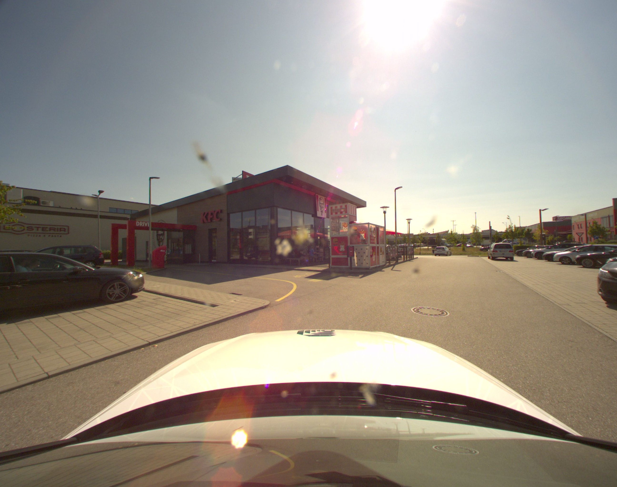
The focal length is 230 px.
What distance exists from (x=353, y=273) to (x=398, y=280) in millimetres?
2581

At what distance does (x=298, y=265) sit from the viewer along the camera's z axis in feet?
50.2

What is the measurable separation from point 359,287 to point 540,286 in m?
6.73

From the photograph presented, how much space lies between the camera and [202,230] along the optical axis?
20665 millimetres

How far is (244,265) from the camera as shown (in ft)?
53.5

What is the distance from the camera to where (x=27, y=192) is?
30649mm

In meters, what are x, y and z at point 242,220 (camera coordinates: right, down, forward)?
(-5.48, -1.65, 18.10)

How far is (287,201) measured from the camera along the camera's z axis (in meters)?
17.3

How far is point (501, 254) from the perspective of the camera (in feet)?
74.5

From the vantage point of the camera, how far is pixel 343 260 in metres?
13.5

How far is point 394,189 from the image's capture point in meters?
18.4

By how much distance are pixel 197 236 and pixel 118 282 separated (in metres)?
14.7

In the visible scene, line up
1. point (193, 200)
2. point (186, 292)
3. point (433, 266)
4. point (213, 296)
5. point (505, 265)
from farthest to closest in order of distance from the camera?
point (193, 200) > point (505, 265) > point (433, 266) > point (186, 292) > point (213, 296)

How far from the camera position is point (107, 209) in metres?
37.5

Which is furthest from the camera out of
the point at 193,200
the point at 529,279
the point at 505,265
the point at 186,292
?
the point at 193,200

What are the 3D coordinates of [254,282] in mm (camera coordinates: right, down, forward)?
(-2394, 1618, 9407)

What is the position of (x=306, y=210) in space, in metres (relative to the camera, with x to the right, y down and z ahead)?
(-0.52, -2.60, 19.34)

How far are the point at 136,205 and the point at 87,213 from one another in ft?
27.8

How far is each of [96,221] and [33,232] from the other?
617 cm

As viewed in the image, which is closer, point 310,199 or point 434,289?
point 434,289

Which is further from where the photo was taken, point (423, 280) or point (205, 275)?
point (205, 275)

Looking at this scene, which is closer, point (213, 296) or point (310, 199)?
point (213, 296)

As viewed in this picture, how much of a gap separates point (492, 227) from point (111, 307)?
55.7m
